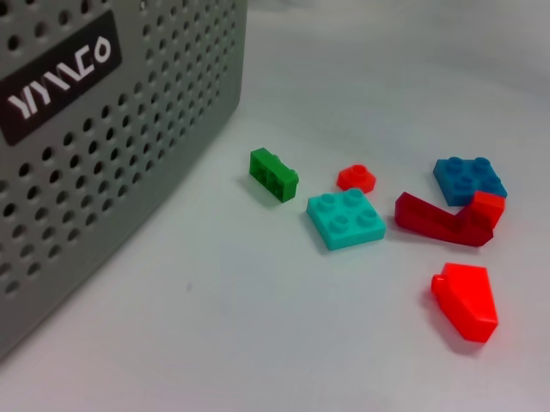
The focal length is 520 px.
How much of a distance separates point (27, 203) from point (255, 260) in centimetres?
11.3

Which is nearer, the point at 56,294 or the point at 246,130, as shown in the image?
the point at 56,294

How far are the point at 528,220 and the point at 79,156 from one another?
23.8 cm

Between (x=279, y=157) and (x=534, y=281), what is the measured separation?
0.15m

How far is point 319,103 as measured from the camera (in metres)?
0.37

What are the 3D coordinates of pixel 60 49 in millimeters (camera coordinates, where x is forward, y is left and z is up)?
(170, 67, 52)

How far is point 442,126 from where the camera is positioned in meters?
0.36

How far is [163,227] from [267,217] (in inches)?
2.18

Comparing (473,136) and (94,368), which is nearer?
(94,368)

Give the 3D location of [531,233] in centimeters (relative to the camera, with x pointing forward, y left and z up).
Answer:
(28.7, -14.2, -1.3)

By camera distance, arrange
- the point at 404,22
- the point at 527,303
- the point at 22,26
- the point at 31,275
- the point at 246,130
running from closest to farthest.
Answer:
1. the point at 22,26
2. the point at 31,275
3. the point at 527,303
4. the point at 246,130
5. the point at 404,22

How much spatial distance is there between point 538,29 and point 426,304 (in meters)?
0.36

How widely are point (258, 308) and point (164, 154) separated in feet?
0.28

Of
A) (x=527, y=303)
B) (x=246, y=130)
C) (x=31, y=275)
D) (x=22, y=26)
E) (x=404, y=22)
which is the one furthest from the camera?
(x=404, y=22)

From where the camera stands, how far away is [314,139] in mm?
337

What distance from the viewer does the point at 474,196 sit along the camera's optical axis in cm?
28.4

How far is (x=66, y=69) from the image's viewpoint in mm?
175

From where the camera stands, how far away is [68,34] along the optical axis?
0.558ft

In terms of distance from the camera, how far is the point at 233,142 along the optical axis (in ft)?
1.08

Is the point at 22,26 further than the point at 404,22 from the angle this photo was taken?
No

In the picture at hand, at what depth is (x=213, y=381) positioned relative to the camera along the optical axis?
0.701 feet

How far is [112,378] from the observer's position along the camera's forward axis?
0.21 metres

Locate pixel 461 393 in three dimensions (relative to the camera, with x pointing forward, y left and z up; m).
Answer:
(0.217, -0.079, -0.076)
